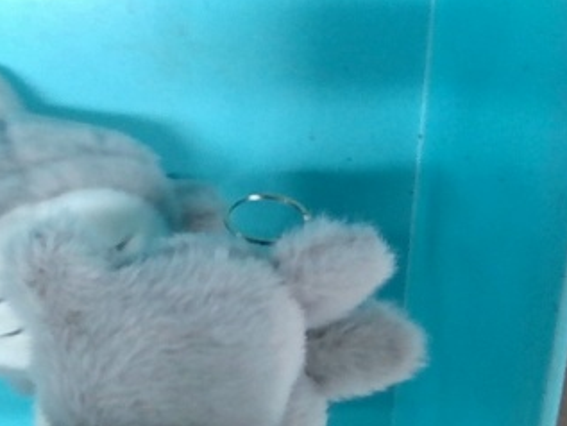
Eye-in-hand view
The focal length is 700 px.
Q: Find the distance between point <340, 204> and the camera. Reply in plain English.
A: The camera sees point <340, 204> at a depth of 25.8cm.
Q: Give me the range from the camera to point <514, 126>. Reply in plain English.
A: The camera's distance to point <514, 126> comes out to 19.2cm.
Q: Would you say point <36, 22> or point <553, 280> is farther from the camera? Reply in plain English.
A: For point <36, 22> versus point <553, 280>, the deeper object is point <36, 22>.
